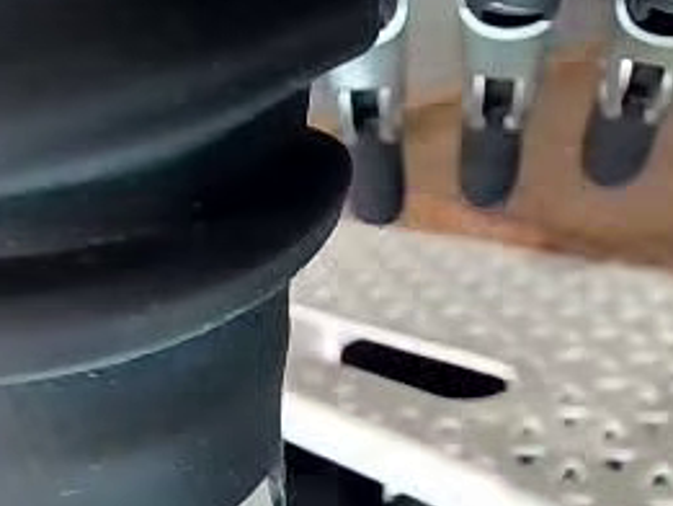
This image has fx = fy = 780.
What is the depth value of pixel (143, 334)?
5.8 centimetres
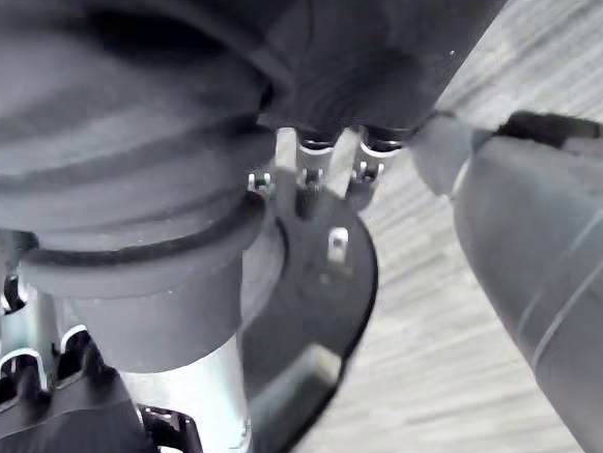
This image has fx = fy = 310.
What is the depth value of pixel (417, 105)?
8.9 centimetres
